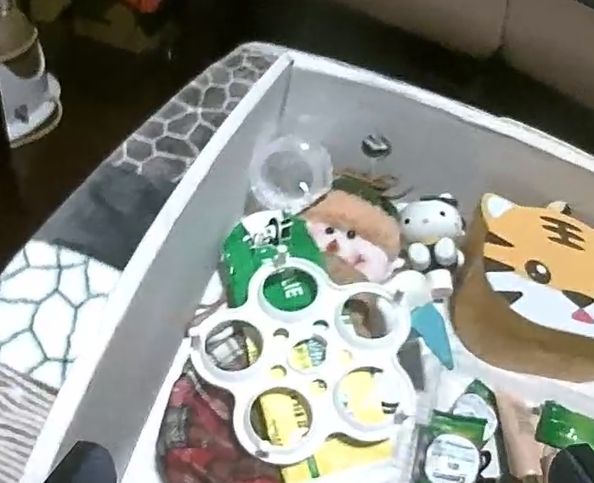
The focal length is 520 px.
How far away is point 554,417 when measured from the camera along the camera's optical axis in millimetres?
286

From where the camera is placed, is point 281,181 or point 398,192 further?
point 398,192

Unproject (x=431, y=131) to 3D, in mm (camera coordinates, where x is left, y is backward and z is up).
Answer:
(-93, -355, 79)

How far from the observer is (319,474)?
0.754ft

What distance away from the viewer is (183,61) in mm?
1199

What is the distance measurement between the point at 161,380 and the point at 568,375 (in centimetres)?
26.2

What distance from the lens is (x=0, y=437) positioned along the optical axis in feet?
0.79

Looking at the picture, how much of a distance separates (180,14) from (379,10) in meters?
0.50

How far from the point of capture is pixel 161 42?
126.2 centimetres

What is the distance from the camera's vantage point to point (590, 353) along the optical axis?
11.55 inches

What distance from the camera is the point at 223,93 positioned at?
0.48 m

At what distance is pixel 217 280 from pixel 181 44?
3.349 feet

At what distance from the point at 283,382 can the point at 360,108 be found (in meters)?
0.20

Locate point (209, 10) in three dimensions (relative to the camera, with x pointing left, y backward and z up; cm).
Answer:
(19.7, -106.9, 51.1)

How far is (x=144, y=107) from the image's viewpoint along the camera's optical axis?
1.14m

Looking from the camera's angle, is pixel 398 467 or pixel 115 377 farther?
pixel 398 467
